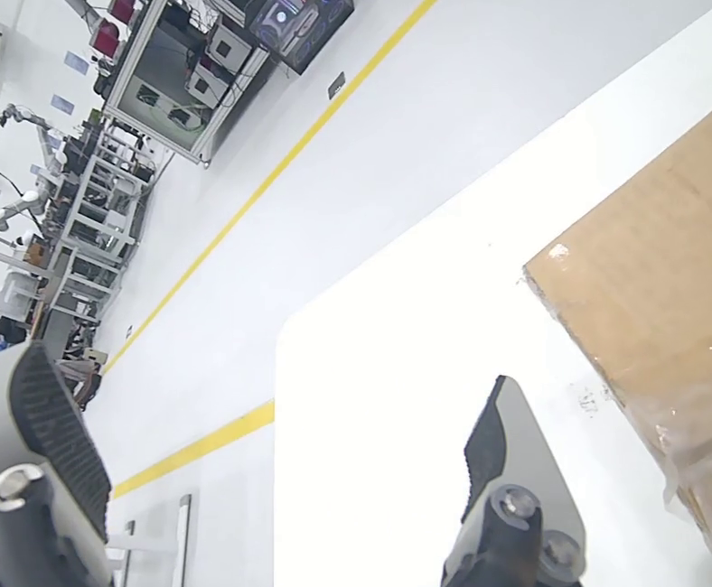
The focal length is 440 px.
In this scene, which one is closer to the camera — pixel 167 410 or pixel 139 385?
pixel 167 410

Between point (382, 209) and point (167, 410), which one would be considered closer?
point (382, 209)

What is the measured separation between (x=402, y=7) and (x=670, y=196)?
2244 millimetres

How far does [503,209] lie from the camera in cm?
49.3

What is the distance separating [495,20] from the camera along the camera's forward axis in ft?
5.34

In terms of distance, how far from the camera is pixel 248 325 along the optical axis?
78.17 inches

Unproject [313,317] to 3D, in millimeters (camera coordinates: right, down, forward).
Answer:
(-64, 36, 660)

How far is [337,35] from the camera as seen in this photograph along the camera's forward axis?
8.266 ft

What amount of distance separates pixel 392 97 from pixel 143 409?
2.19m

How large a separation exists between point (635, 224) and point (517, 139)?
4.023 feet

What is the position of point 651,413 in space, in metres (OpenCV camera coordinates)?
(0.119, 0.049, 0.188)

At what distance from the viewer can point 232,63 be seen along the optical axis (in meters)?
2.92

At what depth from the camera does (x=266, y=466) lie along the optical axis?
149.0 cm

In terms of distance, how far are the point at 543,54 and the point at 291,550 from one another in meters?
1.49

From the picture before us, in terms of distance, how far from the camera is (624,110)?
17.44 inches

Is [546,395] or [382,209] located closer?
[546,395]

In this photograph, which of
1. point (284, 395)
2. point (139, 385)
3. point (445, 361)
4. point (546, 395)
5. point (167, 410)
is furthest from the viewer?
point (139, 385)

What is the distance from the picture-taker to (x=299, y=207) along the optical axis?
207.2 cm

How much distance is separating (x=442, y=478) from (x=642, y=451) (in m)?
0.16

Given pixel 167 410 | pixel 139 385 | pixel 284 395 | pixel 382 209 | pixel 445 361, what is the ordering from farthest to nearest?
1. pixel 139 385
2. pixel 167 410
3. pixel 382 209
4. pixel 284 395
5. pixel 445 361

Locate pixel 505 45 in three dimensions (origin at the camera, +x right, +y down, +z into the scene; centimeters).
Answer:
(46.2, -77.5, 154.2)

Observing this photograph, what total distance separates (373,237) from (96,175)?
4.15 m

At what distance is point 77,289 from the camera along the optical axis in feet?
13.80
